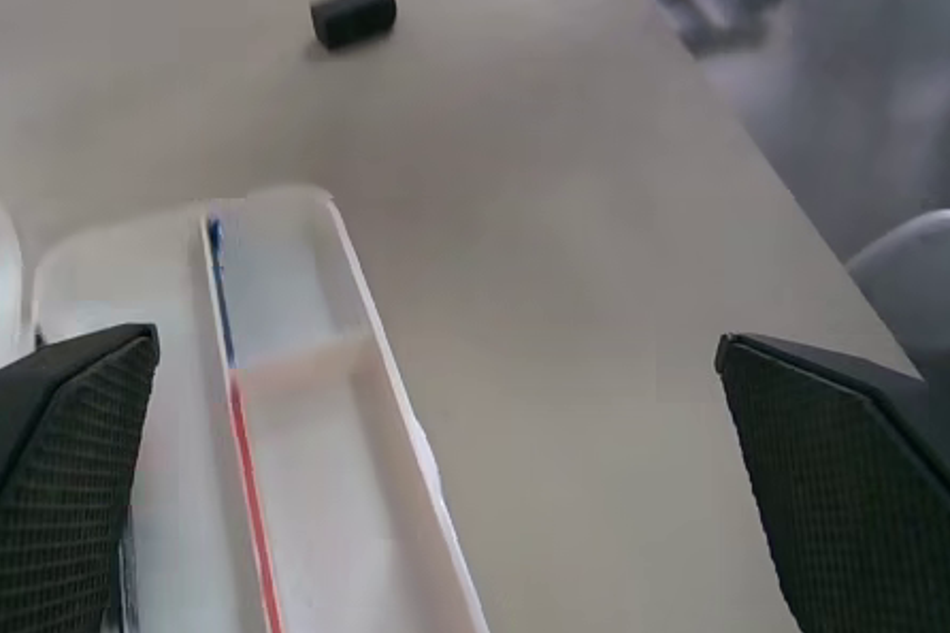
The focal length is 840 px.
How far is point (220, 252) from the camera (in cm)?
24.6
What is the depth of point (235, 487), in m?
0.191
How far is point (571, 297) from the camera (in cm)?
23.0
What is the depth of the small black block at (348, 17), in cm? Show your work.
True span ~ 3.2 cm
Edges: (315, 29), (394, 2)
Span in pixels = sqrt((394 - 315)**2 + (29 - 2)**2) = 83 px
Depth = focal length * true span / span in pixels = 840 * 3.2 / 83 = 32.4 cm
